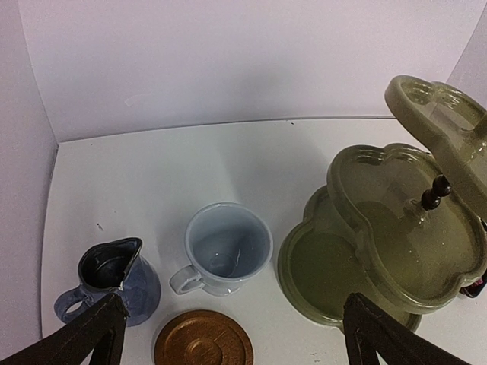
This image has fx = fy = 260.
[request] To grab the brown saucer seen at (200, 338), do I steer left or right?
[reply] Should be left.
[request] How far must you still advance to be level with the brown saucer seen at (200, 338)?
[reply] The brown saucer seen at (200, 338): 89mm.
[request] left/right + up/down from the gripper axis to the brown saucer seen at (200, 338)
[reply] Go 40mm to the left and 182mm down.
